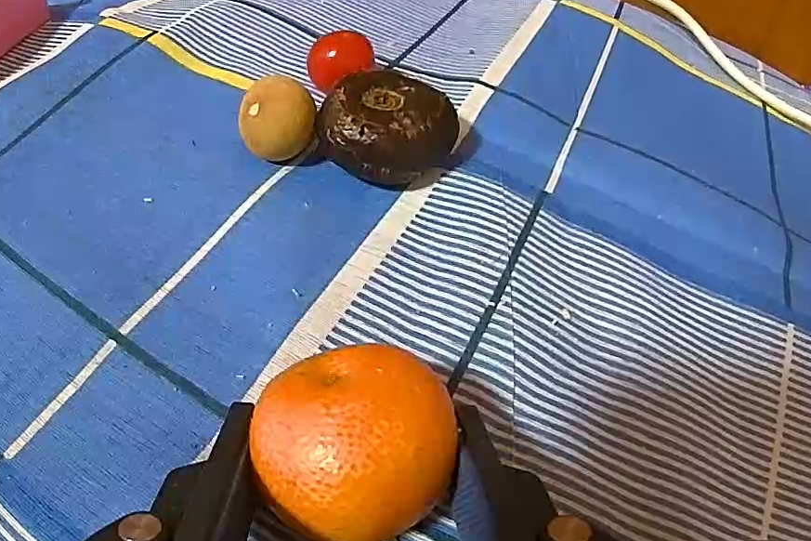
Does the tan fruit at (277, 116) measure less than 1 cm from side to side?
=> no
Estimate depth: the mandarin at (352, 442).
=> approximately 9.3 cm
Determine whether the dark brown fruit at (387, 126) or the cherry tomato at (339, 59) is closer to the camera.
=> the dark brown fruit
